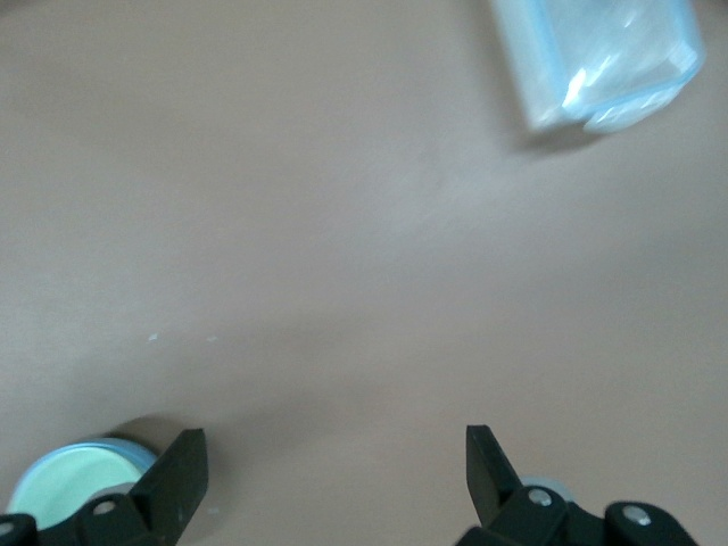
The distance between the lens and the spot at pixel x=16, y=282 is 424 millimetres.
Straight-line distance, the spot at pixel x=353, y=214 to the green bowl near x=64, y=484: 361 millimetres.
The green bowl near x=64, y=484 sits 393 millimetres from the camera.
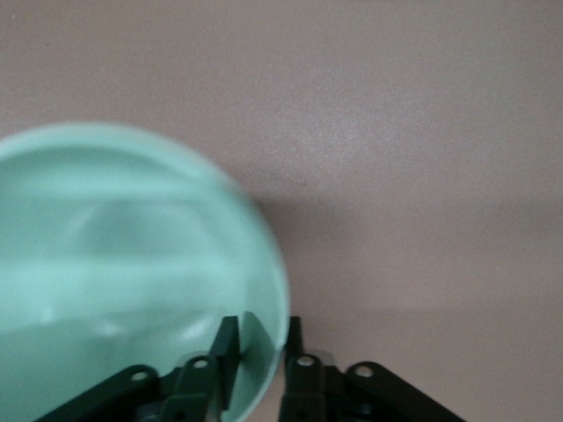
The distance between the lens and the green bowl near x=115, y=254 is 158 millimetres.
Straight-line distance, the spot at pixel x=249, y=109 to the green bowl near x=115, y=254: 93 millimetres.
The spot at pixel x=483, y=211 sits 173 millimetres from the camera.
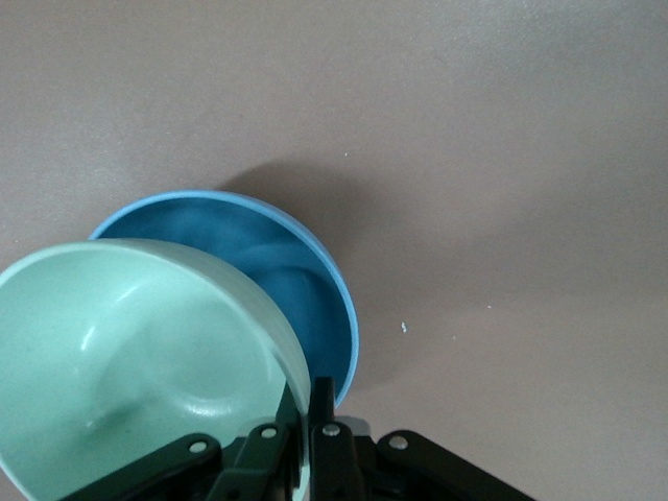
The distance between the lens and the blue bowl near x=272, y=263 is 205 millimetres.
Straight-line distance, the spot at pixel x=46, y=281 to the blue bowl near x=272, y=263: 95 millimetres.
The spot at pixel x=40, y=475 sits 147 millimetres from the camera.
